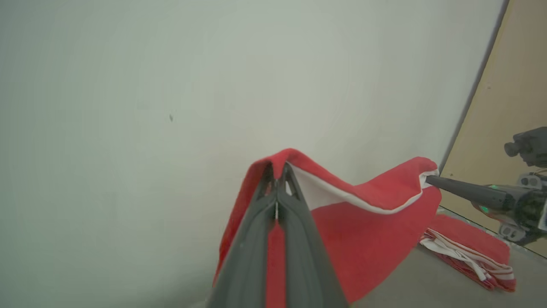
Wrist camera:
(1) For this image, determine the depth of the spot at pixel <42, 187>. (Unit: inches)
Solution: I'd estimate 9.7 inches.
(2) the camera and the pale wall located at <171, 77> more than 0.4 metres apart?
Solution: No
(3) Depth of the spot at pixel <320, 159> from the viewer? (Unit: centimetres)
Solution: About 54.0 centimetres from the camera.
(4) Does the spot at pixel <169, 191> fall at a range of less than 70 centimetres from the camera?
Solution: Yes
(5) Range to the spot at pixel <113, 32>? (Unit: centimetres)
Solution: 24.6 centimetres.
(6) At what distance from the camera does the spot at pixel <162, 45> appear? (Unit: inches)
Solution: Roughly 11.0 inches.
